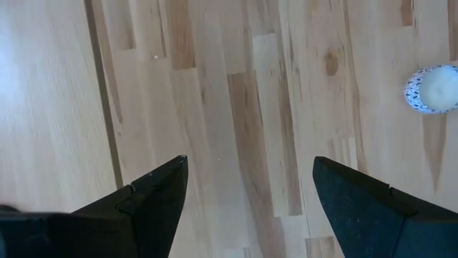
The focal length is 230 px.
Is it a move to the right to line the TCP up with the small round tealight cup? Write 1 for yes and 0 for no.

1

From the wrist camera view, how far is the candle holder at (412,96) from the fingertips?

30.7 centimeters.

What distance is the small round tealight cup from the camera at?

29.7 centimeters.

